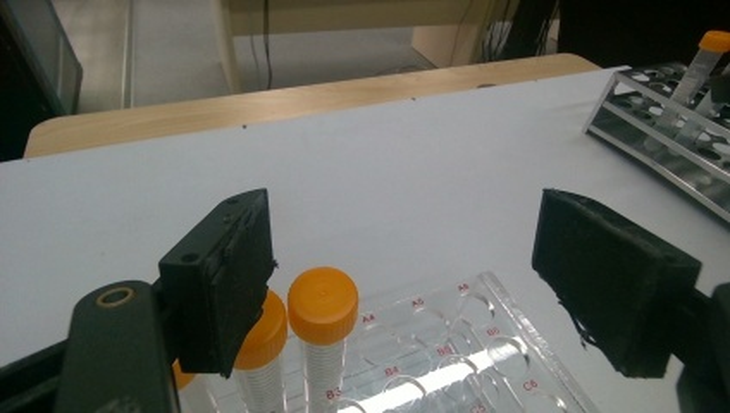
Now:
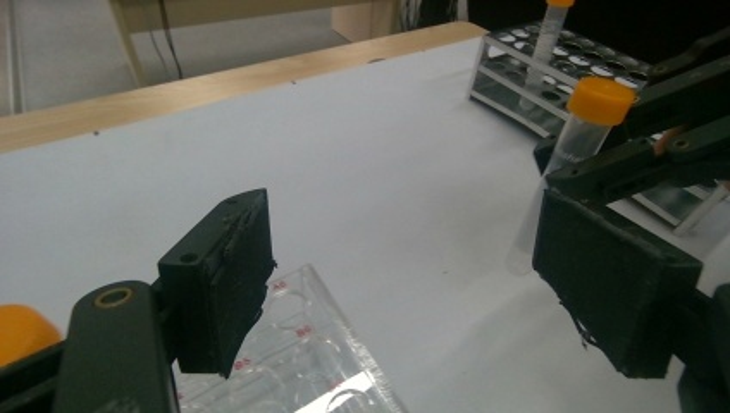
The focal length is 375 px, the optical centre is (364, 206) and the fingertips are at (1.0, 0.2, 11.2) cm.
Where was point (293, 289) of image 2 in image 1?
[475, 292]
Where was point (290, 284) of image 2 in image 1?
[471, 287]
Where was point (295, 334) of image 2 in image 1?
[487, 334]
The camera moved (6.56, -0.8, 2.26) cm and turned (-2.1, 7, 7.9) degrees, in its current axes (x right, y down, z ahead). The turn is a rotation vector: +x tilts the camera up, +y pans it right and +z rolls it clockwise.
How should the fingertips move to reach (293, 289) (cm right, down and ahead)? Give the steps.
Match in image 1: (475, 292)
Lens distortion: small
With the camera's turn undone = (475, 292) rotated by (2.1, -7, -7.9) degrees = (436, 263)
Shift in x = 436 - 293 = 143 px
Pixels from centre = 436 - 364 = 72 px
Depth = (focal length * move right - pixels from centre * move ahead) / shift = (375 * 6.56 - 72 * 2.26) / 143 = (2460 - 162.72) / 143 = 2297.28 / 143 = 16.1 cm
Right of the camera = (x - centre x) * depth / focal length = (293 - 364) * 16.1 / 375 = -3.0 cm
Down from the camera = (y - centre y) * depth / focal length = (289 - 206) * 16.1 / 375 = 3.6 cm
From the fingertips = (right, down, depth) - fingertips = (-3.0, 3.6, 16.1) - (1.0, 0.2, 11.2) = (-4.0, 3.4, 4.9) cm
Between the fingers? no
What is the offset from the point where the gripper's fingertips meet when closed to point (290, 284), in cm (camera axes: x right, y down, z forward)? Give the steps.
Match in image 1: (471, 287)
Lens distortion: small
With the camera's turn undone = (471, 287) rotated by (2.1, -7, -7.9) degrees = (431, 259)
Shift in x = 431 - 290 = 141 px
Pixels from centre = 431 - 364 = 67 px
Depth = (focal length * move right - pixels from centre * move ahead) / shift = (375 * 6.56 - 67 * 2.26) / 141 = (2460 - 151.42) / 141 = 2308.58 / 141 = 16.4 cm
Right of the camera = (x - centre x) * depth / focal length = (290 - 364) * 16.4 / 375 = -3.2 cm
Down from the camera = (y - centre y) * depth / focal length = (284 - 206) * 16.4 / 375 = 3.4 cm
From the fingertips = (right, down, depth) - fingertips = (-3.2, 3.4, 16.4) - (1.0, 0.2, 11.2) = (-4.2, 3.2, 5.2) cm
Between the fingers? no
